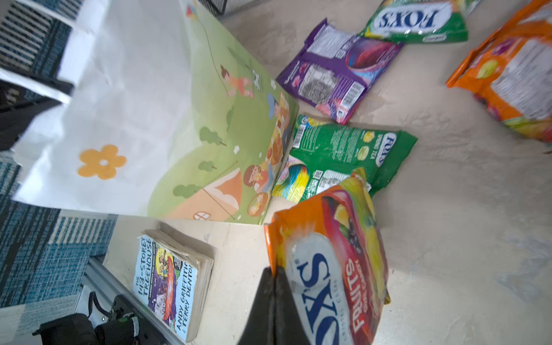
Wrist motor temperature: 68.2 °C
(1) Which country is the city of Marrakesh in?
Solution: Marrakesh is in Morocco.
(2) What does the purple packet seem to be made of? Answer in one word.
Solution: Plastic
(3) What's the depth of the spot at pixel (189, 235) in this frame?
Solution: 0.408 m
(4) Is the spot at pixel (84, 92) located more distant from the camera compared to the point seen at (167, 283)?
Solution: no
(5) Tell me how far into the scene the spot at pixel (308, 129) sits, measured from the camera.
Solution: 0.300 m
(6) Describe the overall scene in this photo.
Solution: Several colourful packets, in green, purple and orange, lie on a pale surface. A white bag or box with a cartoon picture on its side stands at the upper left, and a small block with a colourful printed front lies at the lower left. Dark gripper fingers reach in from the bottom edge beside an orange and red packet.
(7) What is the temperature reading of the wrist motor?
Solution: The wrist motor temperature reads 68.2 °C.
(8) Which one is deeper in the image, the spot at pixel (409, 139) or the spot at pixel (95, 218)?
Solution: the spot at pixel (95, 218)
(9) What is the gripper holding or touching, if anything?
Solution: The gripper's dark fingers appear to be holding or touching an orange and red packet.
